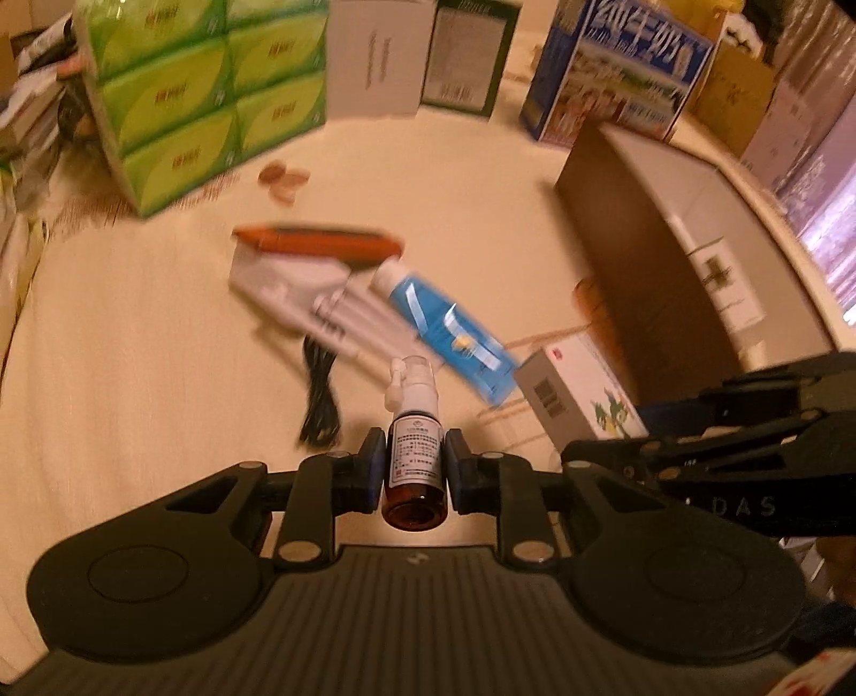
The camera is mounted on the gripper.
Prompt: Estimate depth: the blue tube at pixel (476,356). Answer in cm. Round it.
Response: roughly 30 cm

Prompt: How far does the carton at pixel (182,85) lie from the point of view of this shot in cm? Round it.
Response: roughly 27 cm

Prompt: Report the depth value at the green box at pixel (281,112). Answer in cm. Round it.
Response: roughly 40 cm

